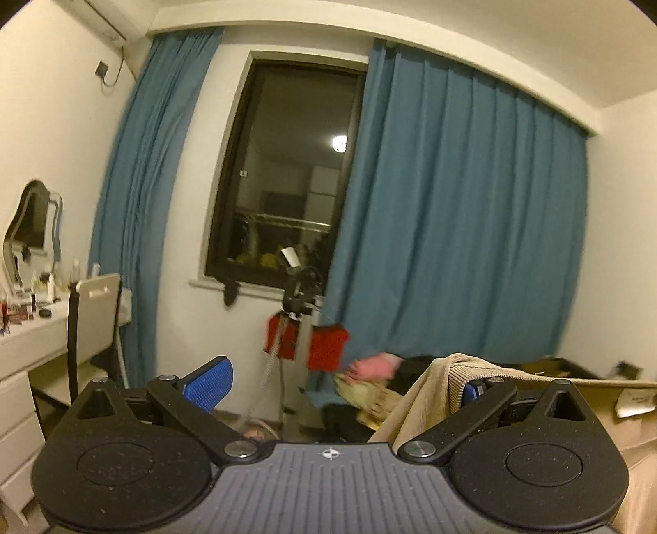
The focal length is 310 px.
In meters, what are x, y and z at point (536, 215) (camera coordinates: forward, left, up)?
(1.544, -1.253, 0.443)

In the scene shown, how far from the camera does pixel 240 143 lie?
1.642 meters

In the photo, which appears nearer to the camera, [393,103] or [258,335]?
[393,103]

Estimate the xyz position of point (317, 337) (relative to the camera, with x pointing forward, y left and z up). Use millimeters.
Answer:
(1261, 63, -210)

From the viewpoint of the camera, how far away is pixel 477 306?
1.611 m

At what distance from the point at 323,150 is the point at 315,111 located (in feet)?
0.877

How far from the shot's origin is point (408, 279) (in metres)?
1.571

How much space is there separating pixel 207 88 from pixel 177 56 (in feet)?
1.131

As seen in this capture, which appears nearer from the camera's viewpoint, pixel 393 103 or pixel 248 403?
pixel 393 103

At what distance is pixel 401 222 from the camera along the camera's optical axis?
1.513 m

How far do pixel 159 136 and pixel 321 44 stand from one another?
3.708ft

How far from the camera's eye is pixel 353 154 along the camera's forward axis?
1.609 m

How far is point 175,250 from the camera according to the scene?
64.32 inches

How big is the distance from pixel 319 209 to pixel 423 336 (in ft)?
3.007

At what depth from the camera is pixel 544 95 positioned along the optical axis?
133.9 centimetres

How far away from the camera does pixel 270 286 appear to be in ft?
5.681
